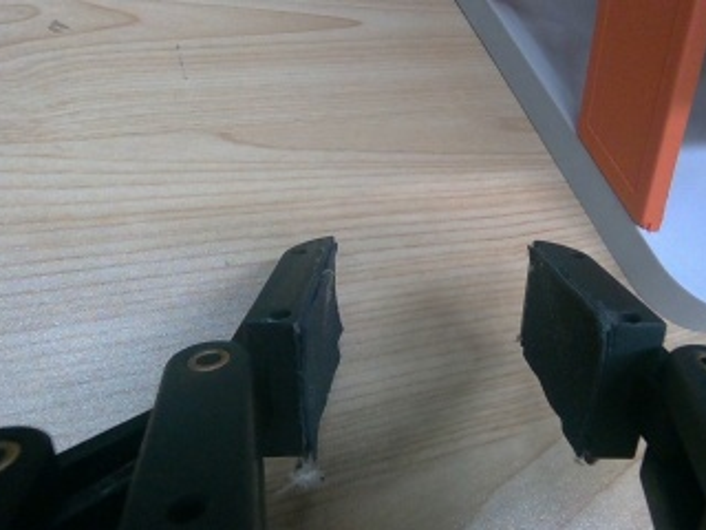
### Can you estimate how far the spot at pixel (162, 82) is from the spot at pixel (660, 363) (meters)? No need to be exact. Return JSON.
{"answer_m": 0.14}

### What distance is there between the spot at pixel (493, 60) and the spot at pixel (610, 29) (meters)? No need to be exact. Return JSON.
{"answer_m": 0.05}

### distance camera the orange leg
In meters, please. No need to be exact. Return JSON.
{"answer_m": 0.12}

